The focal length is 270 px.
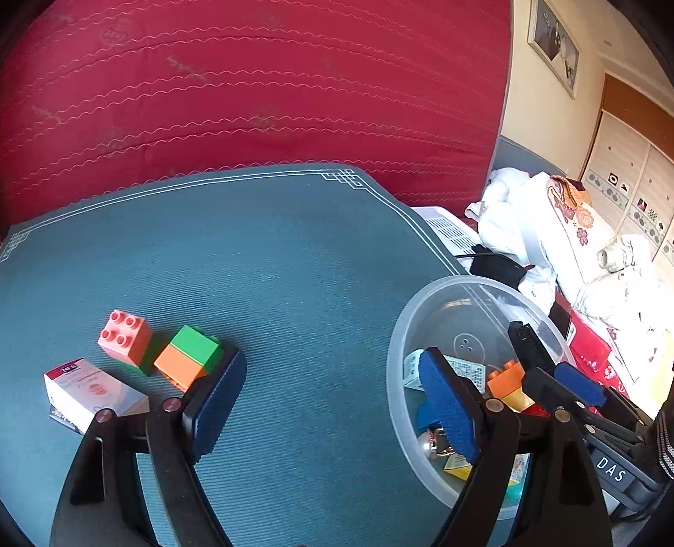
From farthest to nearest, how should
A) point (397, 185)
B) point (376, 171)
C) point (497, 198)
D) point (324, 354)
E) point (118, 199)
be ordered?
point (497, 198)
point (397, 185)
point (376, 171)
point (118, 199)
point (324, 354)

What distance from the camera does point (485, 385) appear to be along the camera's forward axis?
0.173 metres

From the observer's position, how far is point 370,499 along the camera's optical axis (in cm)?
12.5

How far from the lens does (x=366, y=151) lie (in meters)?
0.615

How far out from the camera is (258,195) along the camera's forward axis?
14.65 inches

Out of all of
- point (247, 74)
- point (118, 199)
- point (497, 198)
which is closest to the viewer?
point (118, 199)

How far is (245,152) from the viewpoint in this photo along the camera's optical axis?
0.477 metres

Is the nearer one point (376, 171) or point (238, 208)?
point (238, 208)

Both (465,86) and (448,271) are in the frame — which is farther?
(465,86)

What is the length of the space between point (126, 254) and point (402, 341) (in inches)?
11.98

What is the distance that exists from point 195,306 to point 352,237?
202mm

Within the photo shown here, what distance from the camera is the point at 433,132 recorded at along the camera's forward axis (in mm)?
678

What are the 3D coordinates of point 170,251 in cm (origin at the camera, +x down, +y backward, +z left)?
(-2.5, -25.3, 18.6)

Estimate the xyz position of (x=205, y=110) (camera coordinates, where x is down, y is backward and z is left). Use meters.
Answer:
(-0.310, -0.386, 0.245)

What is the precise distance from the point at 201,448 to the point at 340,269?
0.233 metres

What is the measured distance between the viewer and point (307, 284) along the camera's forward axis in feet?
0.841

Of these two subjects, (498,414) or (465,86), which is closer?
(498,414)

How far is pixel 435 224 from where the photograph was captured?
0.653m

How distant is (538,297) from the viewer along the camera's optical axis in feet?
1.375

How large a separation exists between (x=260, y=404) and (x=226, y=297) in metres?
0.105

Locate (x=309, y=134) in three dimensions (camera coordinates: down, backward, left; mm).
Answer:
(-306, -521, 60)

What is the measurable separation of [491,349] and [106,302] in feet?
1.272

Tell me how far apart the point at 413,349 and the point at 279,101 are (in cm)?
51.1
